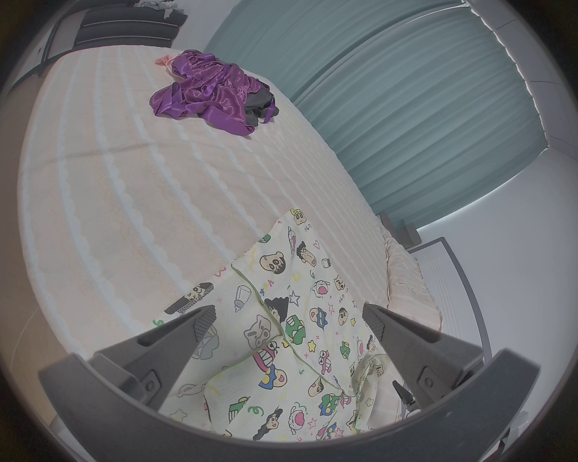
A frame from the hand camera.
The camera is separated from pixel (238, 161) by 32.4 cm.
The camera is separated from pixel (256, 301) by 21.3 cm.
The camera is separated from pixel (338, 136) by 124.4 cm.
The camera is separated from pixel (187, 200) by 21.0 cm.
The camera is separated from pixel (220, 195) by 25.6 cm.
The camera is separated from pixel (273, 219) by 32.3 cm.
